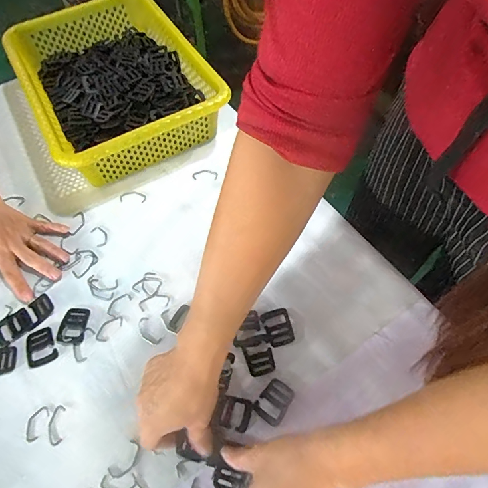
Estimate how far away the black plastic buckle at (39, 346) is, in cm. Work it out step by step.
Endpoints: (35, 331), (44, 365)
Physical size ~ 4.0 cm
Size in the image = sqrt((44 - 35)**2 + (365 - 331)**2) = 35 px
Focal length ~ 380 px
Depth = focal length * physical size / size in the image = 380 * 4.0 / 35 = 43.4 cm
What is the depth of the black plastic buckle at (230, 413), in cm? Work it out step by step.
Endpoints: (237, 396), (229, 429)
Physical size ~ 3.5 cm
Size in the image = sqrt((237 - 229)**2 + (429 - 396)**2) = 34 px
Depth = focal length * physical size / size in the image = 380 * 3.5 / 34 = 39.1 cm
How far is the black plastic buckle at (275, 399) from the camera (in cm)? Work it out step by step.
Endpoints: (287, 385), (262, 418)
Physical size ~ 4.5 cm
Size in the image = sqrt((287 - 262)**2 + (418 - 385)**2) = 41 px
Depth = focal length * physical size / size in the image = 380 * 4.5 / 41 = 41.7 cm
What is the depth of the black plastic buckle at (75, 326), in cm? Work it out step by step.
Endpoints: (77, 308), (68, 344)
Physical size ~ 4.5 cm
Size in the image = sqrt((77 - 68)**2 + (344 - 308)**2) = 37 px
Depth = focal length * physical size / size in the image = 380 * 4.5 / 37 = 46.2 cm
